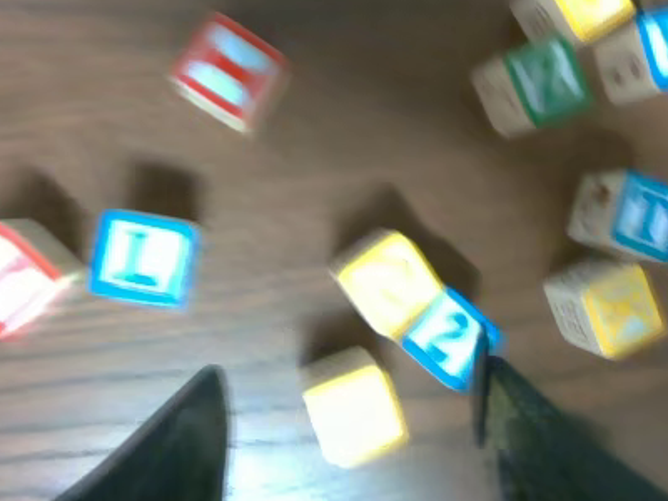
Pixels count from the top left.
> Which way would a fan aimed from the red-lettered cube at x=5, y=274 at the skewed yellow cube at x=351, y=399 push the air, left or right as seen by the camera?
Right
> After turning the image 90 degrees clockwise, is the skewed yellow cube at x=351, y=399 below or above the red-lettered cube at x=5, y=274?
Below
